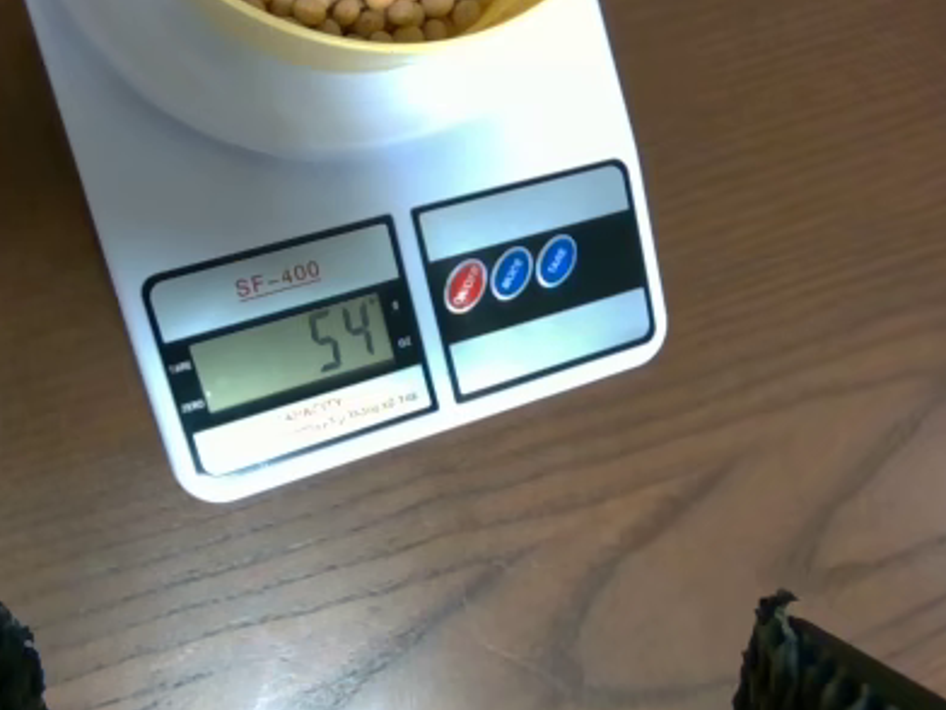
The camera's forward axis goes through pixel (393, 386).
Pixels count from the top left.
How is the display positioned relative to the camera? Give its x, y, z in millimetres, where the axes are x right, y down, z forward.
(-35, -6, 206)
